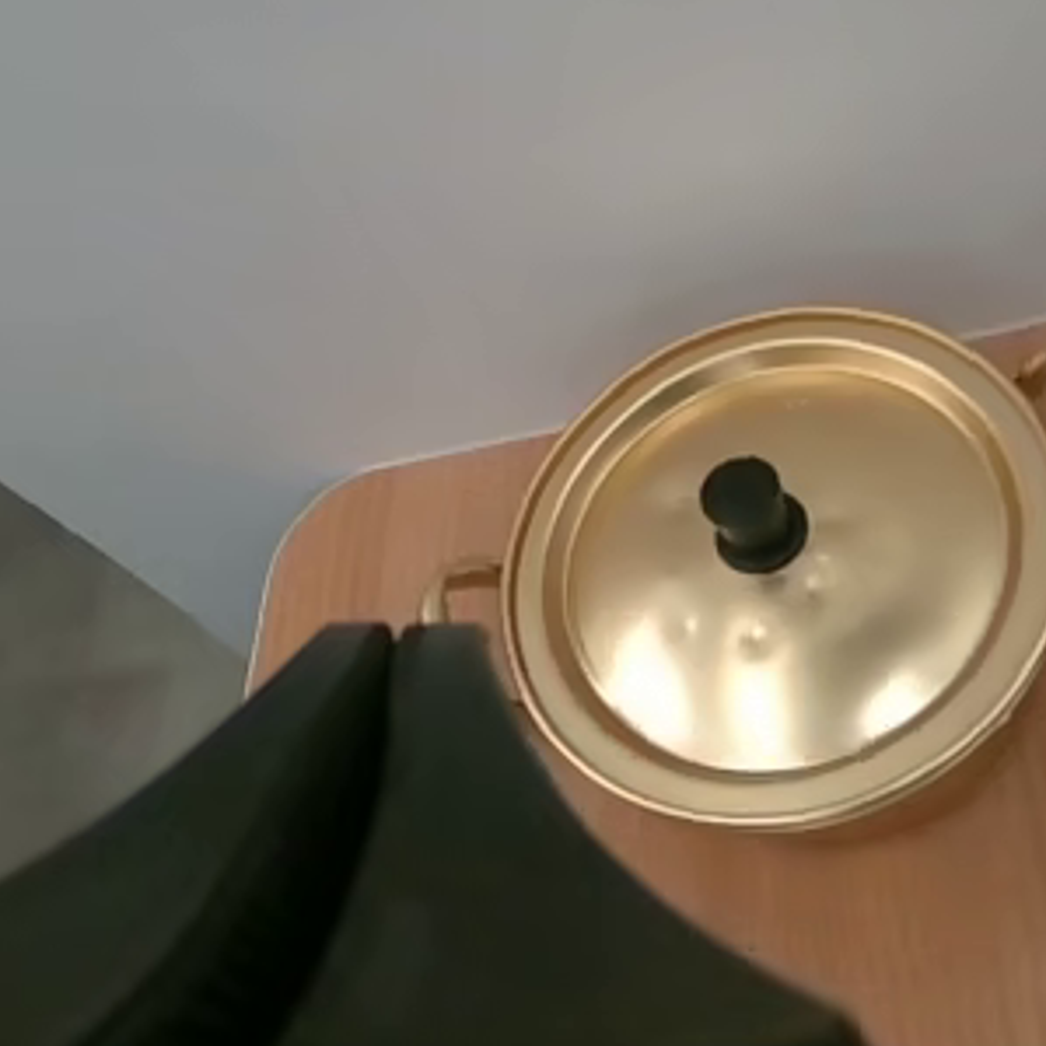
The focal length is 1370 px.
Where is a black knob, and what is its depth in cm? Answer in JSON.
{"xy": [760, 526], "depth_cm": 38.1}
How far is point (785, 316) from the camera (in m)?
0.448
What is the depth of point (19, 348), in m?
0.525
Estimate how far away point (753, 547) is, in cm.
38.9
